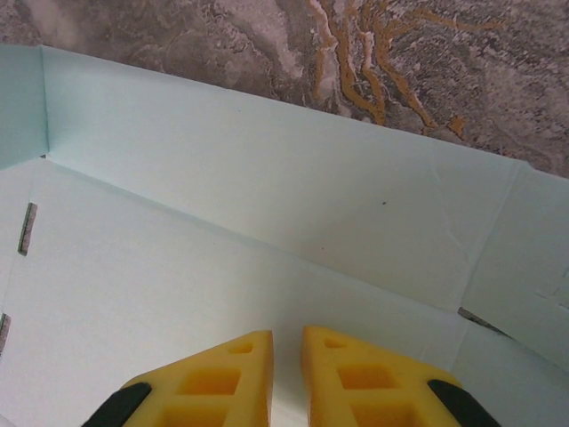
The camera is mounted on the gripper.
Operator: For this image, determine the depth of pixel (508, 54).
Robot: 8.2 centimetres.
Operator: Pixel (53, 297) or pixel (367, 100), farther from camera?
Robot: Pixel (53, 297).
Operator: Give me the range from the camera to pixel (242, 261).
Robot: 10.2 centimetres.
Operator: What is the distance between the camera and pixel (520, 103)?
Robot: 8.1 centimetres.
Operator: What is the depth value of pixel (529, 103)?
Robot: 8.0 centimetres.
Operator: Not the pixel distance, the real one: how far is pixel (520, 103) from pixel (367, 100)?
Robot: 3.6 centimetres.
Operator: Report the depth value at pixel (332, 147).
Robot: 9.3 centimetres.
